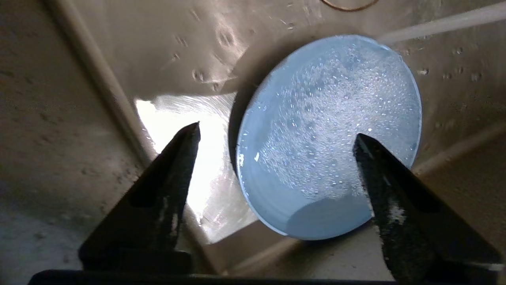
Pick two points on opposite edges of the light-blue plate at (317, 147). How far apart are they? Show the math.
True size ≈ 19.8 cm
Edge pixels: (261, 220), (394, 51)
Apparent size = √((394 − 261)² + (220 − 51)²) = 215 px
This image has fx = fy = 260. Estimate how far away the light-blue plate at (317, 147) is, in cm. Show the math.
Depth = focal length × true size / apparent size = 260 × 19.8 / 215 = 23.9 cm
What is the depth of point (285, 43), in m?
0.230
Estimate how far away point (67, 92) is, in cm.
18.8
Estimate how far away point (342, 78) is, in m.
0.234
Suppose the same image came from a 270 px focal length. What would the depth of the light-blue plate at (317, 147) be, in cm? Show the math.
Depth = focal length × true size / apparent size = 270 × 19.8 / 215 = 24.9 cm
